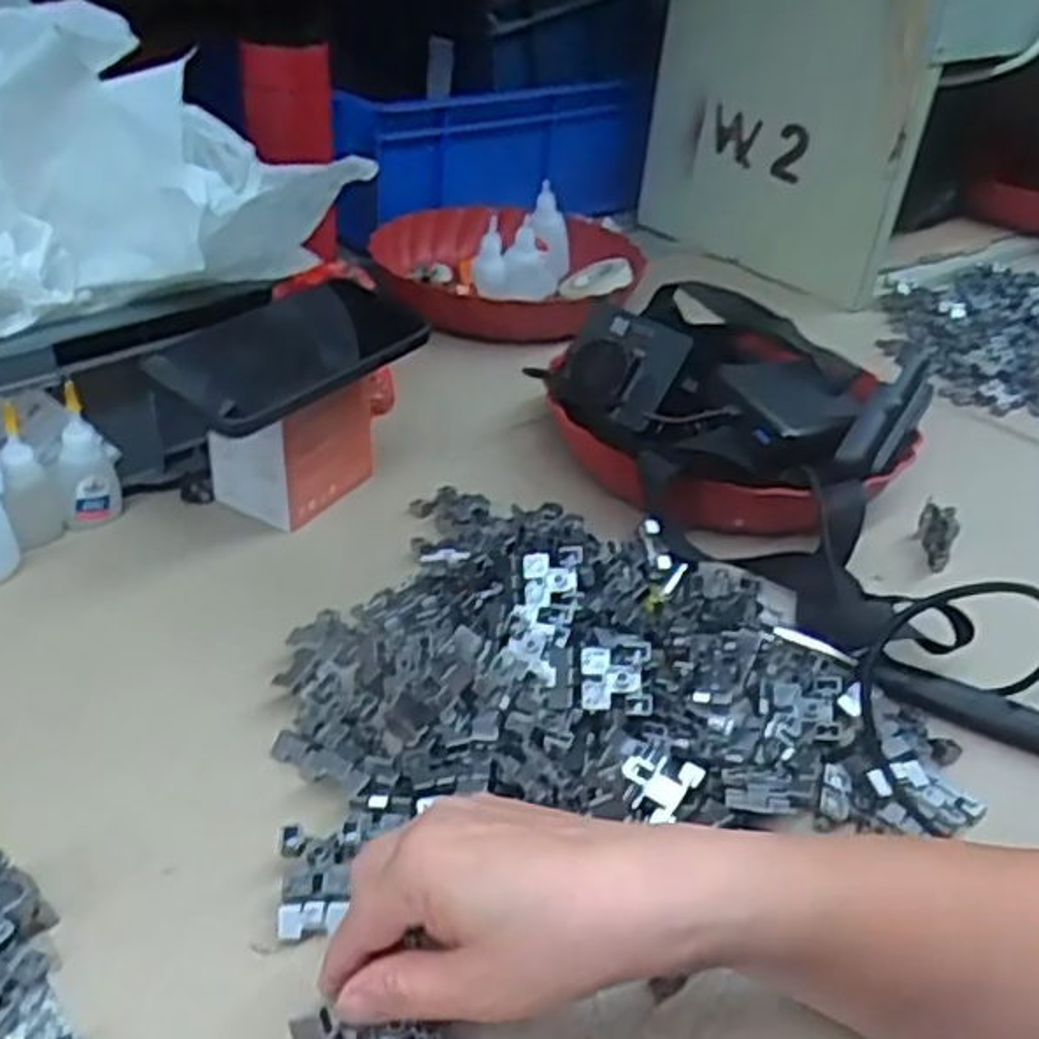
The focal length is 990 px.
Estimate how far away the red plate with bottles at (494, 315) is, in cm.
90.6
